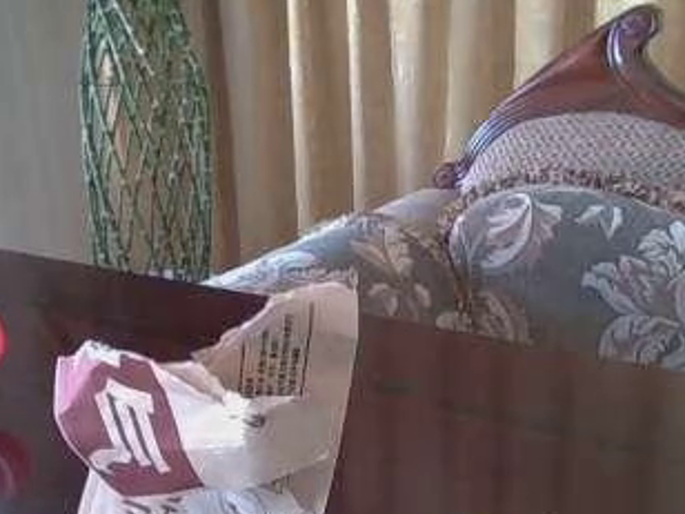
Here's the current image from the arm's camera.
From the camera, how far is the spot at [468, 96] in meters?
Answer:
2.31 meters
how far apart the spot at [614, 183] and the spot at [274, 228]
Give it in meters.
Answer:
1.46 meters
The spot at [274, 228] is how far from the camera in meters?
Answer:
2.70 meters
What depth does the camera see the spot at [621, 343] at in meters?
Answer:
1.28 meters
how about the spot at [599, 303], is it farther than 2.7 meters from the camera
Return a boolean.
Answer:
False
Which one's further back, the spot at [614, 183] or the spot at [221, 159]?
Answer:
The spot at [221, 159]
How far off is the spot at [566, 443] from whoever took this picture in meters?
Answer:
0.33 meters
